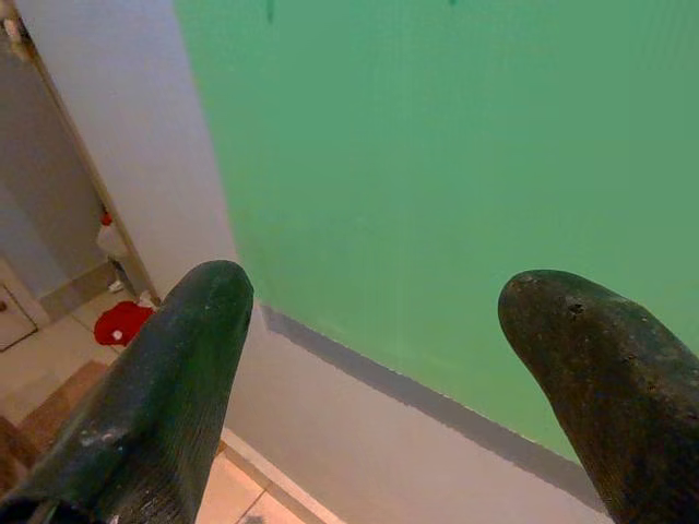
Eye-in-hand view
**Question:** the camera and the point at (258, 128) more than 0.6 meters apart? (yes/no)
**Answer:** no

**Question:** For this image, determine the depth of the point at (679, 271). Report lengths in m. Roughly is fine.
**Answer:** 0.18 meters

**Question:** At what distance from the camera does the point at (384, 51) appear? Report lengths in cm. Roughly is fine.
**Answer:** 22 centimeters

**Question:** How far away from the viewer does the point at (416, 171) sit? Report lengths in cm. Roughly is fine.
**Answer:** 24 centimeters

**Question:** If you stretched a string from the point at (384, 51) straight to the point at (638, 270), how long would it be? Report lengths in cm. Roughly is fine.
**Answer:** 15 centimeters

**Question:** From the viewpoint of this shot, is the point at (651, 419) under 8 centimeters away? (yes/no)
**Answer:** yes

